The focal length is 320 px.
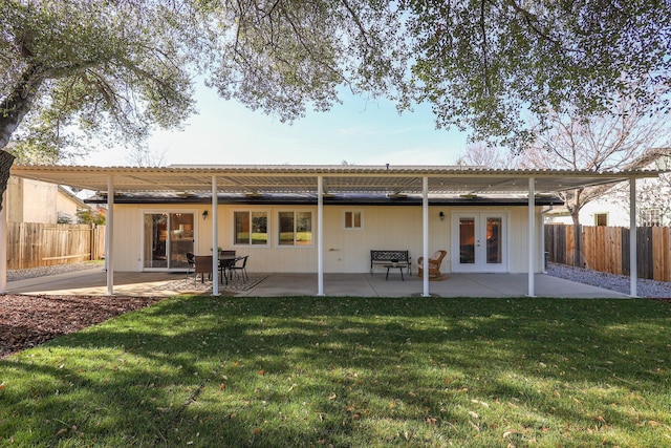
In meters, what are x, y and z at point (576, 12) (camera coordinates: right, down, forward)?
(4.27, -3.76, 5.73)

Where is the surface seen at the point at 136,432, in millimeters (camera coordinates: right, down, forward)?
(-1479, 1554, 2402)

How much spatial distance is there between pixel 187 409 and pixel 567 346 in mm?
4564

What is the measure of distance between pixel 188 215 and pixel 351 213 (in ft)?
19.1

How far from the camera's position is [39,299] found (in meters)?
6.85

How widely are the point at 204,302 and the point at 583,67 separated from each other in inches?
339

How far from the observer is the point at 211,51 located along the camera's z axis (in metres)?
8.19

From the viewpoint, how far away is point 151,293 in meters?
7.73

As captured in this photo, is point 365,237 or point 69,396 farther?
point 365,237

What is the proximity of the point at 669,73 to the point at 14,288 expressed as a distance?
48.4ft

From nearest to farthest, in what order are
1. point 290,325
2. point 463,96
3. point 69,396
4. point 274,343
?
point 69,396
point 274,343
point 290,325
point 463,96

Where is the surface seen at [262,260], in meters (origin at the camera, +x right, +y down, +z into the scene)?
(-2.58, 1.30, 11.44)

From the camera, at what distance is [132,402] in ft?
9.20

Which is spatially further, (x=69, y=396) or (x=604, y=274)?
(x=604, y=274)

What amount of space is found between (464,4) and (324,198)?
643 centimetres

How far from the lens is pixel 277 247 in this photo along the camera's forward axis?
11.4 metres

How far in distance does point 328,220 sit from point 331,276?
199 centimetres

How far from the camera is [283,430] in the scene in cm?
245

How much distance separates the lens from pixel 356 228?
11.4 m

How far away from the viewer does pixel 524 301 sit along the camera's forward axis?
687 cm

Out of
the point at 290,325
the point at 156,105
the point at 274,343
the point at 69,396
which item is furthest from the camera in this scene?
the point at 156,105

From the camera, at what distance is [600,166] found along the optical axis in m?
14.0

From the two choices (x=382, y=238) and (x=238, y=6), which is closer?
(x=238, y=6)
